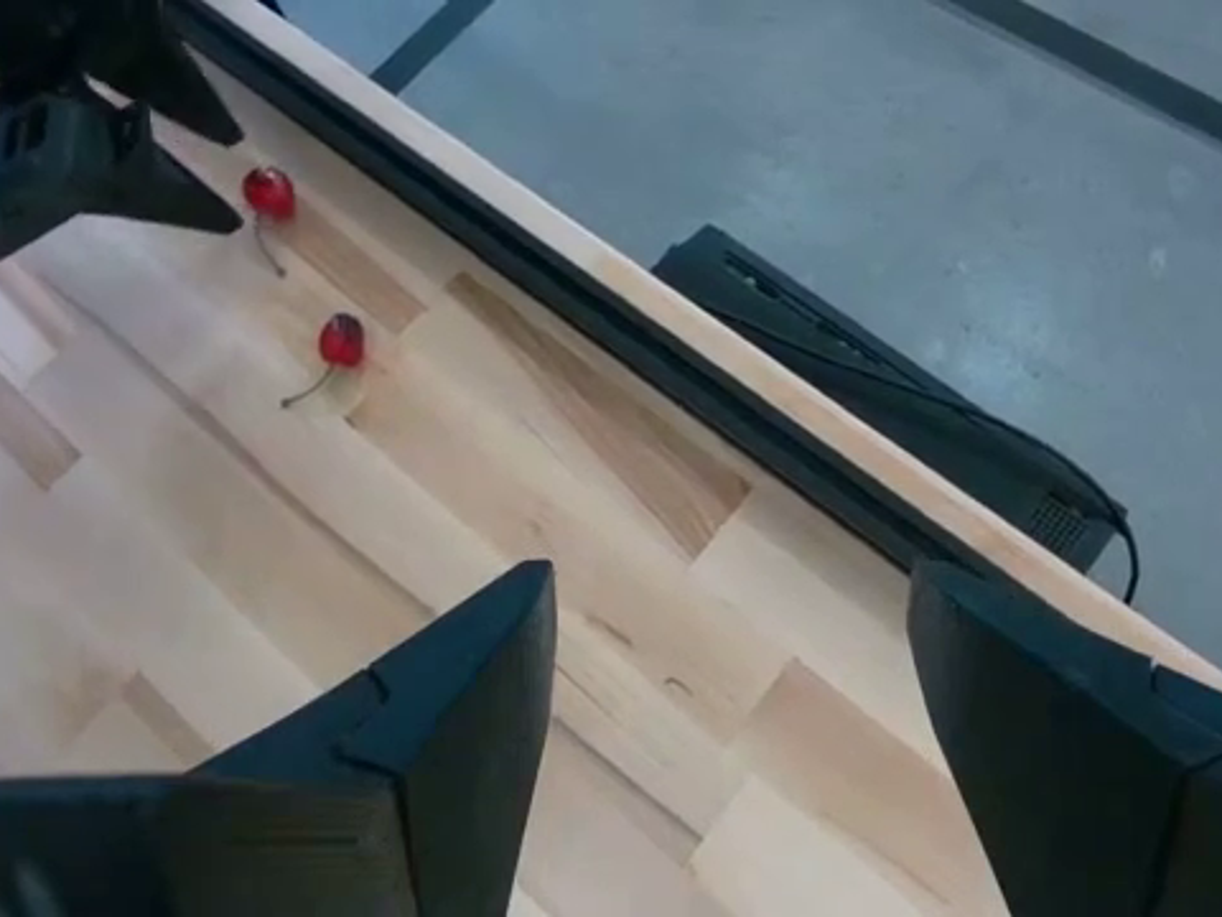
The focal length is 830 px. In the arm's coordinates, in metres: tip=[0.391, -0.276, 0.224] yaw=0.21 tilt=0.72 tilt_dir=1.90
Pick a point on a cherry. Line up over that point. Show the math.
Cherry: at (342, 329)
Going straight down, the gripper lands at: (762, 701)
Error right in the image ≈ -0.180 m
Error up in the image ≈ 0.157 m
Image right, in the arm's axes = (cos(yaw), sin(yaw)) = (cos(0.21), sin(0.21)) = (0.978, 0.208)
Image up, in the arm's axes = (-sin(yaw), cos(yaw)) = (-0.208, 0.978)
Move = error right × image right + error up × image up = -0.180 × (0.978, 0.208) + 0.157 × (-0.208, 0.978) = (-0.209, 0.116) m
New position = tip + move = (0.391, -0.276) + (-0.209, 0.116) = (0.182, -0.160) m
Distance to move = √((-0.209)² + 0.116²) = 0.239 m
Lined up to begin with (within 0.02 m)? 0.239 ≥ 0.02, so no
